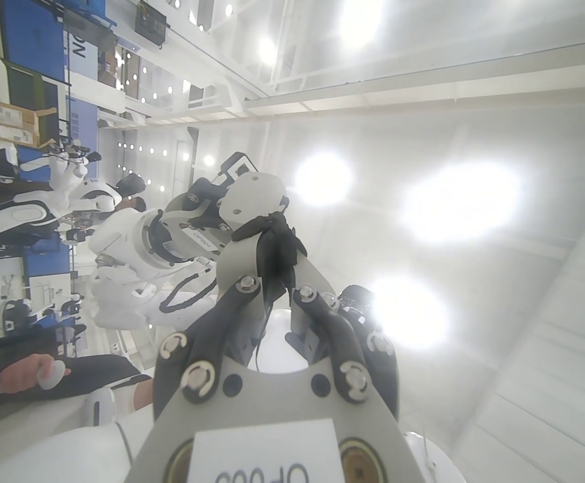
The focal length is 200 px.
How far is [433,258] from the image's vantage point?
2.168m

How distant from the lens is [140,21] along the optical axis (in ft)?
7.579

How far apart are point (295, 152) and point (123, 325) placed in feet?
10.943

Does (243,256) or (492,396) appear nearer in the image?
(243,256)

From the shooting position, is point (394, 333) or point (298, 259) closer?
point (298, 259)

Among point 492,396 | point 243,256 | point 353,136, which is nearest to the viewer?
point 243,256

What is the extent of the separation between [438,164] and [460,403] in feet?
7.893

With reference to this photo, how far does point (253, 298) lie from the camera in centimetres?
9.4

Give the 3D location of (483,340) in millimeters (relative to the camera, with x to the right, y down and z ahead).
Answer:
(1879, 934, 1891)

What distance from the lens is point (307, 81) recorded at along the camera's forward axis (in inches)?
119.00

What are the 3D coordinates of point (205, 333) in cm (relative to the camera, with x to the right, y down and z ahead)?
(-2.8, 3.5, 7.6)

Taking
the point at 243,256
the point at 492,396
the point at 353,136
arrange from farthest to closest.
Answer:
the point at 353,136 → the point at 492,396 → the point at 243,256

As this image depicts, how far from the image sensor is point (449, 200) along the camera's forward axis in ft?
6.007

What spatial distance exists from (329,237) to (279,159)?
1.593 metres

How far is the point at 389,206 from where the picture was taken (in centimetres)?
238.8

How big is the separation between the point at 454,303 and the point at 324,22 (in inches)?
159.85

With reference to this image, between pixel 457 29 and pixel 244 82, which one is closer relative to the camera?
pixel 457 29

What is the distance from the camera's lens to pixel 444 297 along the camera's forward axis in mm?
2091

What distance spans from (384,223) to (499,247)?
3.226 ft

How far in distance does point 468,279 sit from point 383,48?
2770 millimetres

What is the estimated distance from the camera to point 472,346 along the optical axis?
6.361 ft

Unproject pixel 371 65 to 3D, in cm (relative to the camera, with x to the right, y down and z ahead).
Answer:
(109.8, -212.3, 248.6)

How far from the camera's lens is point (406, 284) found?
227.6 centimetres
